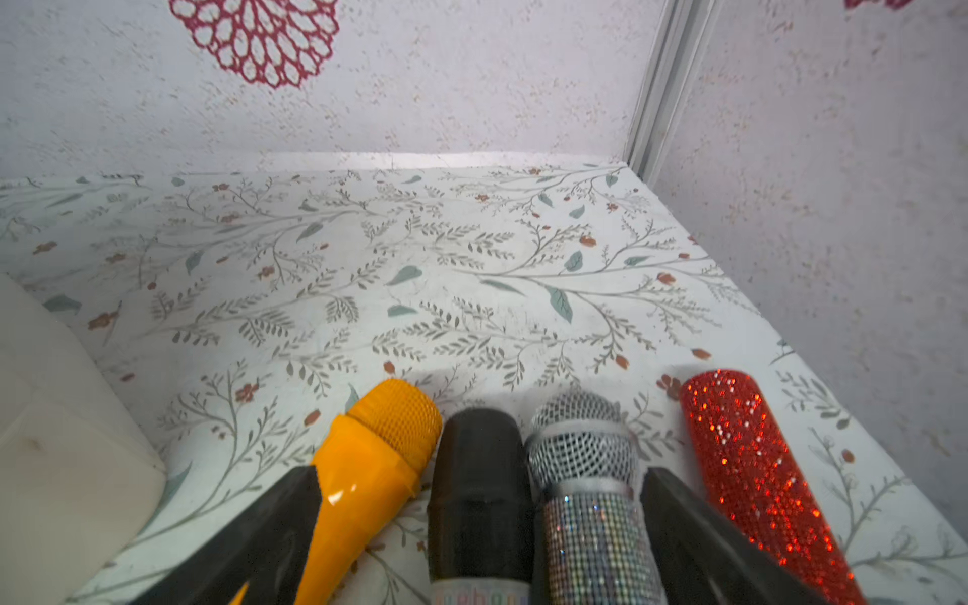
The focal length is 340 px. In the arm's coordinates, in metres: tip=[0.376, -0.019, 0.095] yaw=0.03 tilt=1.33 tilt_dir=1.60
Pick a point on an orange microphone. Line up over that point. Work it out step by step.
Orange microphone: at (366, 472)
Where the gripper would land: (481, 545)
Offset right in the picture ≈ -0.048 m
Offset up in the picture ≈ 0.021 m
Picture right, in the arm's axes = (cos(yaw), sin(yaw)) = (cos(0.03), sin(0.03)) = (1.000, 0.030)
Picture up, in the arm's axes = (-sin(yaw), cos(yaw)) = (-0.030, 1.000)
Move = offset right × picture right + offset up × picture up = -0.048 × (1.000, 0.030) + 0.021 × (-0.030, 1.000) = (-0.049, 0.020) m
Goal = tip + move = (0.376, -0.019) + (-0.049, 0.020) = (0.327, 0.001) m
Length of the move = √((-0.049)² + 0.020²) = 0.053 m
Lined up before moving (within 0.02 m)? 0.053 ≥ 0.02, so no
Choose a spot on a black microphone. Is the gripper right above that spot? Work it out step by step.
Black microphone: at (480, 492)
Where the gripper would land: (481, 545)
Offset right in the picture ≈ -0.002 m
Offset up in the picture ≈ 0.016 m
Picture right, in the arm's axes = (cos(yaw), sin(yaw)) = (cos(0.03), sin(0.03)) = (1.000, 0.030)
Picture up, in the arm's axes = (-sin(yaw), cos(yaw)) = (-0.030, 1.000)
Move = offset right × picture right + offset up × picture up = -0.002 × (1.000, 0.030) + 0.016 × (-0.030, 1.000) = (-0.002, 0.016) m
Goal = tip + move = (0.376, -0.019) + (-0.002, 0.016) = (0.374, -0.003) m
Length of the move = √((-0.002)² + 0.016²) = 0.016 m
Lined up (within 0.02 m)? 0.016 < 0.02, so yes
